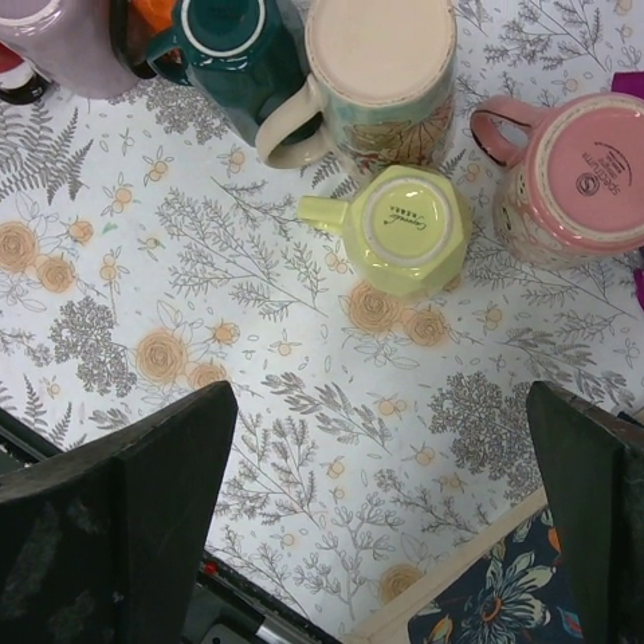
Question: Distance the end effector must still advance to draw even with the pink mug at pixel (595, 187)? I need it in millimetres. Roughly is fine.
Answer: about 153 mm

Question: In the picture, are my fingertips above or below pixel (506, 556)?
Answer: above

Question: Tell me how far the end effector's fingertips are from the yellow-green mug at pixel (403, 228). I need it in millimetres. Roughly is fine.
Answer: about 156 mm

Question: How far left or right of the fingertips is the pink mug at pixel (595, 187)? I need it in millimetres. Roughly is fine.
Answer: right: 114 mm

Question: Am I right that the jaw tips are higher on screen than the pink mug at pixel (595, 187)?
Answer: no

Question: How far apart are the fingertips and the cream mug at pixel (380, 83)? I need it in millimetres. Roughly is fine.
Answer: about 174 mm

